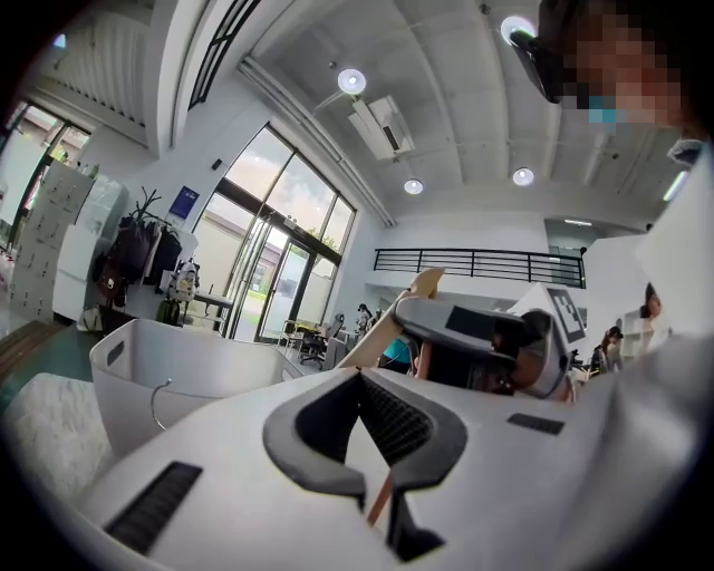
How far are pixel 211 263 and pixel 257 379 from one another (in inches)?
118.51

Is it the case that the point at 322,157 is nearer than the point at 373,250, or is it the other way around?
the point at 322,157

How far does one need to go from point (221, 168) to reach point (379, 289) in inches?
221.11

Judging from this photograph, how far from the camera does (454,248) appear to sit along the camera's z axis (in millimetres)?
4354

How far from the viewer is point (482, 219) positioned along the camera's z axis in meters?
4.078

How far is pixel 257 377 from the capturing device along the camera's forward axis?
0.395m

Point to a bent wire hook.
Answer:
[152,404]

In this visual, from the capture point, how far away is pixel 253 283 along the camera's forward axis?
3043 millimetres

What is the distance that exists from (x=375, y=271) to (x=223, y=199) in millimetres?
4463

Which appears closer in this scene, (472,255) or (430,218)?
(472,255)

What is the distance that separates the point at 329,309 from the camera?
4527 millimetres

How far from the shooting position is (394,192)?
548.2 cm

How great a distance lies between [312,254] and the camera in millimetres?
4097

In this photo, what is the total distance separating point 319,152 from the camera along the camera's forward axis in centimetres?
346.5

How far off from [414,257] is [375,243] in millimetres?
1466

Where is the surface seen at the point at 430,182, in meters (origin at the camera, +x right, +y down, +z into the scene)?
(2.473, -3.370, 4.761)

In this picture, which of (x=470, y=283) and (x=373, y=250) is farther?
(x=373, y=250)

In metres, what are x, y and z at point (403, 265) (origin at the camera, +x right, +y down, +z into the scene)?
(1.525, -0.595, 5.143)
